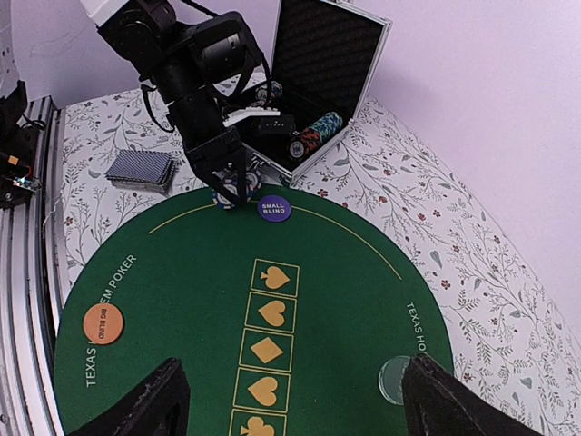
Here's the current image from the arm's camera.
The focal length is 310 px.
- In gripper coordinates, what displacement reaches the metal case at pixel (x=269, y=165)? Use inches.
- In the gripper frame, the offset from the fingertips to the metal case at pixel (x=269, y=165) is 1.3 inches left, 1.4 inches down and 14.9 inches forward.
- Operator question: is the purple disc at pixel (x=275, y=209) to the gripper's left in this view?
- yes
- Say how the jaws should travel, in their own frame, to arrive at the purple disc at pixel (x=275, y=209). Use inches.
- Shift 0.9 inches left, 3.4 inches down and 13.0 inches forward.
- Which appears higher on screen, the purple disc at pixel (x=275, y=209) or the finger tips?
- In the photo, the purple disc at pixel (x=275, y=209) appears higher than the finger tips.
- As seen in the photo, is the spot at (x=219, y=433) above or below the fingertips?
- The spot at (x=219, y=433) appears below the fingertips in the photo.
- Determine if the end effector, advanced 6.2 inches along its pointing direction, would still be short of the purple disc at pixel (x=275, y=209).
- yes
